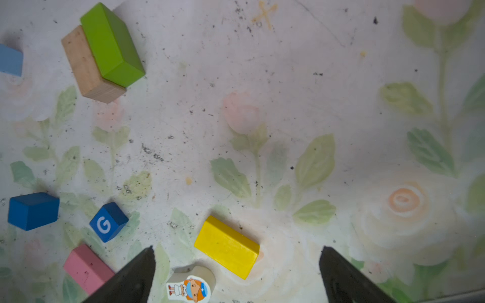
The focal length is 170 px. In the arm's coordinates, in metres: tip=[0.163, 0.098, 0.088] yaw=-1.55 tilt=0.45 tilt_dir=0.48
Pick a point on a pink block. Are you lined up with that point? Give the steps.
Pink block: pixel (85, 266)
Going straight down, the gripper lands at: (252, 206)
Gap right in the picture ~ -0.199 m
Gap up in the picture ~ -0.075 m
Picture right, in the arm's axes = (cos(yaw), sin(yaw)) = (cos(-1.55), sin(-1.55)) = (0.021, -1.000)
Picture up, in the arm's axes = (-sin(yaw), cos(yaw)) = (1.000, 0.021)
Move = gap right * picture right + gap up * picture up = -0.199 * (0.021, -1.000) + (-0.075) * (1.000, 0.021) = (-0.079, 0.197) m
New position = tip + move = (0.163, 0.098) + (-0.079, 0.197) = (0.084, 0.295) m
Length of the move = sqrt((-0.079)**2 + 0.197**2) = 0.212 m
Lined up (within 0.02 m)? 0.212 >= 0.02, so no
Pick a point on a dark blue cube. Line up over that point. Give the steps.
Dark blue cube: pixel (110, 219)
Going straight down, the gripper lands at: (252, 206)
Gap right in the picture ~ -0.158 m
Gap up in the picture ~ -0.018 m
Picture right, in the arm's axes = (cos(yaw), sin(yaw)) = (cos(-1.55), sin(-1.55)) = (0.021, -1.000)
Picture up, in the arm's axes = (-sin(yaw), cos(yaw)) = (1.000, 0.021)
Move = gap right * picture right + gap up * picture up = -0.158 * (0.021, -1.000) + (-0.018) * (1.000, 0.021) = (-0.021, 0.158) m
New position = tip + move = (0.163, 0.098) + (-0.021, 0.158) = (0.142, 0.256) m
Length of the move = sqrt((-0.021)**2 + 0.158**2) = 0.159 m
Lined up before the move (within 0.02 m)? 0.159 >= 0.02, so no
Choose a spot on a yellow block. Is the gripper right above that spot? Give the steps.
Yellow block: pixel (219, 241)
Going straight down, the gripper lands at: (252, 206)
Gap right in the picture ~ -0.031 m
Gap up in the picture ~ -0.029 m
Picture right, in the arm's axes = (cos(yaw), sin(yaw)) = (cos(-1.55), sin(-1.55)) = (0.021, -1.000)
Picture up, in the arm's axes = (-sin(yaw), cos(yaw)) = (1.000, 0.021)
Move = gap right * picture right + gap up * picture up = -0.031 * (0.021, -1.000) + (-0.029) * (1.000, 0.021) = (-0.030, 0.030) m
New position = tip + move = (0.163, 0.098) + (-0.030, 0.030) = (0.133, 0.128) m
Length of the move = sqrt((-0.030)**2 + 0.030**2) = 0.042 m
Lined up (within 0.02 m)? 0.042 >= 0.02, so no
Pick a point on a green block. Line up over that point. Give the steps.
Green block: pixel (112, 45)
Going straight down, the gripper lands at: (252, 206)
Gap right in the picture ~ -0.129 m
Gap up in the picture ~ 0.147 m
Picture right, in the arm's axes = (cos(yaw), sin(yaw)) = (cos(-1.55), sin(-1.55)) = (0.021, -1.000)
Picture up, in the arm's axes = (-sin(yaw), cos(yaw)) = (1.000, 0.021)
Move = gap right * picture right + gap up * picture up = -0.129 * (0.021, -1.000) + 0.147 * (1.000, 0.021) = (0.144, 0.132) m
New position = tip + move = (0.163, 0.098) + (0.144, 0.132) = (0.307, 0.230) m
Length of the move = sqrt(0.144**2 + 0.132**2) = 0.195 m
Lined up before the move (within 0.02 m)? 0.195 >= 0.02, so no
